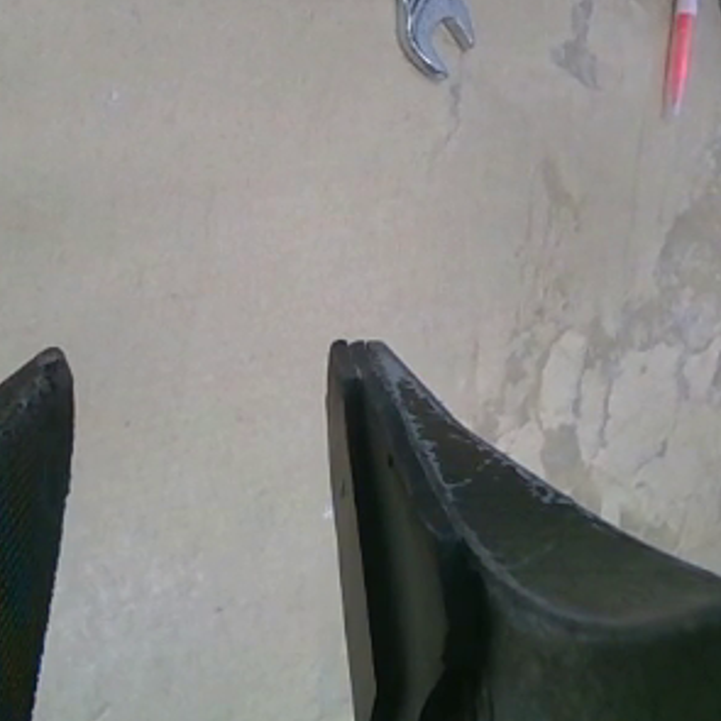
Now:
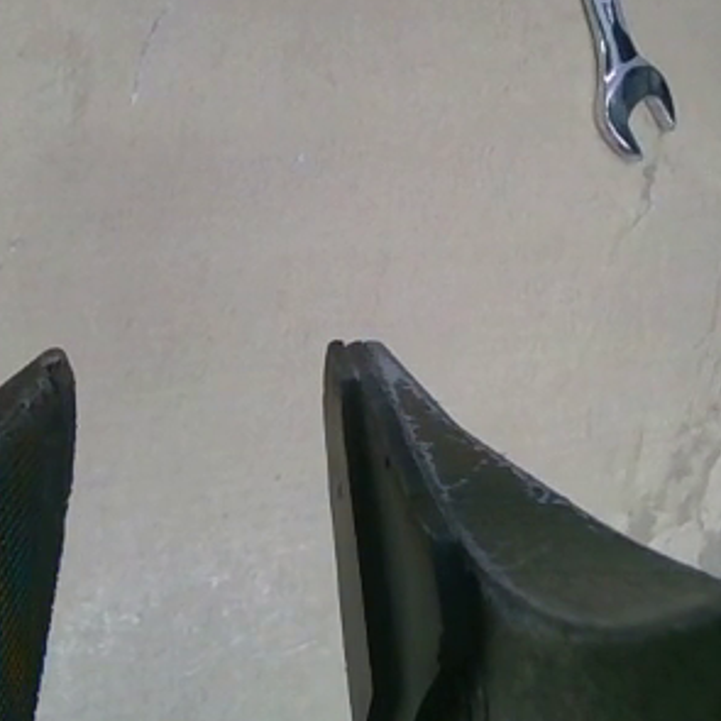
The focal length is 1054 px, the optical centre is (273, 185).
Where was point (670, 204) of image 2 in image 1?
[478, 119]
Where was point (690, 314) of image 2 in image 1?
[507, 223]
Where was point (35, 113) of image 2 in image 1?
out of view
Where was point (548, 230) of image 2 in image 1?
[367, 153]
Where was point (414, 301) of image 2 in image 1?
[245, 233]
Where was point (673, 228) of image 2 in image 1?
[483, 142]
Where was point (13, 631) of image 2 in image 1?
on the gripper
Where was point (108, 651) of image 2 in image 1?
out of view
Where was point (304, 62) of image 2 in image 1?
out of view
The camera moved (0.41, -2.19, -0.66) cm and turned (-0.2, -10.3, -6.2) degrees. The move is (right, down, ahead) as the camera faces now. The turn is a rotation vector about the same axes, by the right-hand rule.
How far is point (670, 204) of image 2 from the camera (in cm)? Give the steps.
Same point in image 1: (478, 119)
Lens distortion: small
Corrected for the turn = (478, 119) rotated by (0.2, 10.3, 6.2) degrees = (690, 146)
Parallax in y = 146 - 204 = -58 px
Pixels from centre = 146 - 185 = -39 px
Depth = (focal length · move down - pixels from centre · move ahead) / parallax = (1054 · (-2.19) - (-39) · (-0.66)) / (-58) = (-2308.26 - 25.74) / (-58) = -2334 / (-58) = 40.2 cm
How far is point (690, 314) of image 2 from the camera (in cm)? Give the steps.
Same point in image 1: (507, 223)
Lens distortion: small
Corrected for the turn = (507, 223) rotated by (0.2, 10.3, 6.2) degrees = (710, 259)
Parallax in y = 259 - 314 = -55 px
Pixels from centre = 259 - 185 = 74 px
Depth = (focal length · move down - pixels from centre · move ahead) / parallax = (1054 · (-2.19) - 74 · (-0.66)) / (-55) = (-2308.26 - (-48.84)) / (-55) = -2259.42 / (-55) = 41.1 cm
